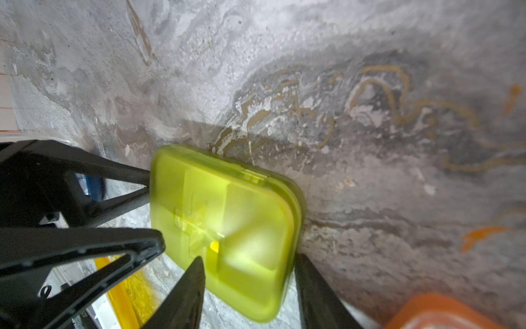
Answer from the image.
With the gripper as reference, the small translucent yellow pillbox at (227,208) sits to the left.
In the wrist view, the vertical jog that puts the tool tip in line with the small translucent yellow pillbox at (227,208) is 3 cm up.
Looking through the camera, the small translucent yellow pillbox at (227,208) is about 9 cm away.
